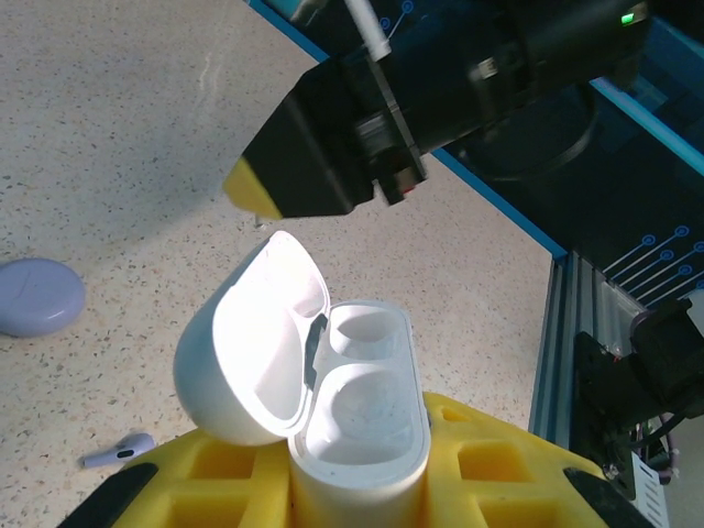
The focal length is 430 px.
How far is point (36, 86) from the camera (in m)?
0.361
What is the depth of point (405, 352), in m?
0.084
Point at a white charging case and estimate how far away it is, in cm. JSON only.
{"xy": [275, 365], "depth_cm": 6.8}
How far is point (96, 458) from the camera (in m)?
0.220
